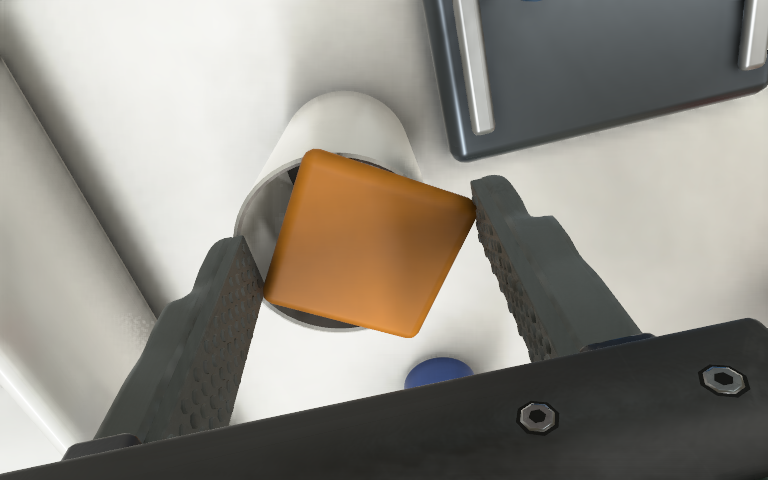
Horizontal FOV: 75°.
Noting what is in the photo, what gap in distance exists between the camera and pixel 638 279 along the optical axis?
27.7cm

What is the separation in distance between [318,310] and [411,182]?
0.05m

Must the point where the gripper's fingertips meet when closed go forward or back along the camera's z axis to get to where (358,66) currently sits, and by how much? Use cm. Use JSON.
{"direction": "forward", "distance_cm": 6.2}

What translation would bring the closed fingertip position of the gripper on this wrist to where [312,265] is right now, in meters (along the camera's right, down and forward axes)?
(-0.014, 0.009, -0.006)

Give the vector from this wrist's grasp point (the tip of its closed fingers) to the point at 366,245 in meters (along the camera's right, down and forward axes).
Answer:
(0.001, 0.003, -0.008)

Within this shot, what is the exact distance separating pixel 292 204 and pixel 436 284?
0.05 m

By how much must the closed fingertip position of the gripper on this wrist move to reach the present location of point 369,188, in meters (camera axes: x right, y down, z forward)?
(0.002, -0.013, -0.017)

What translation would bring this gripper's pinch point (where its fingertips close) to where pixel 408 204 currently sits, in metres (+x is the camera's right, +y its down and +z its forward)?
(0.013, -0.008, -0.014)

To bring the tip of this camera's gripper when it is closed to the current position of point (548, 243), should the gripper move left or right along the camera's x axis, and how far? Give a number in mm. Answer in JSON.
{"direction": "right", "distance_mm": 42}

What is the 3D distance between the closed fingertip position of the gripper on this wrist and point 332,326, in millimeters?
37

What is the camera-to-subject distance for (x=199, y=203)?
243 mm

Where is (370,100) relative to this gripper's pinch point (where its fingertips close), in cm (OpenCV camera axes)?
(0.1, -5.7, 5.8)

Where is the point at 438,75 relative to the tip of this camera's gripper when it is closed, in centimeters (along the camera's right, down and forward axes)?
(2.9, -6.6, 5.5)

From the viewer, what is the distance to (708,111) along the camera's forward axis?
0.761 ft

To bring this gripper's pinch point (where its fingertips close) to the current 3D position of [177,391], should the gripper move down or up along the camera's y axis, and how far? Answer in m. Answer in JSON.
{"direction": "down", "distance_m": 0.030}

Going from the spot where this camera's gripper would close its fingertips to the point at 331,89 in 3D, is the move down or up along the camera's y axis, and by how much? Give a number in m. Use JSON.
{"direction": "up", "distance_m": 0.064}

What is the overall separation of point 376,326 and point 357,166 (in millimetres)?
53

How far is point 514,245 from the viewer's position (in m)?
0.11

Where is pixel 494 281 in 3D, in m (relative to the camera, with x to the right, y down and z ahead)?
(0.060, 0.023, 0.274)

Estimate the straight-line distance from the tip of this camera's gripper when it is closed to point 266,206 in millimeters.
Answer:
53
